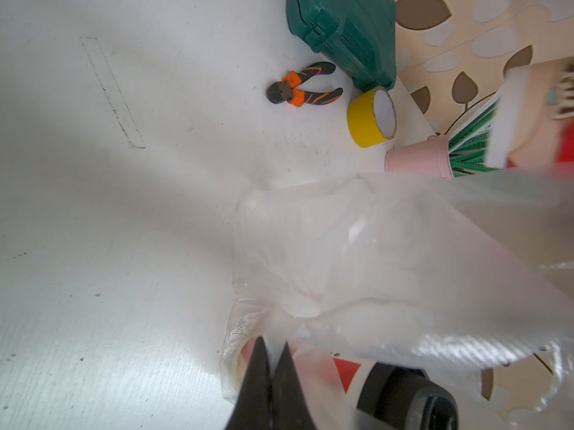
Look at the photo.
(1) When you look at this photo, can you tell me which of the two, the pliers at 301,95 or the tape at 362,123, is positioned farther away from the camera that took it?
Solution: the tape
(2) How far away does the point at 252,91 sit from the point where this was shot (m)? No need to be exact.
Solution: 0.30 meters
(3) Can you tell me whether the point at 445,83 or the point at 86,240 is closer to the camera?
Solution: the point at 86,240
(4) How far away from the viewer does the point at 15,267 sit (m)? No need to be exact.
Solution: 0.15 meters
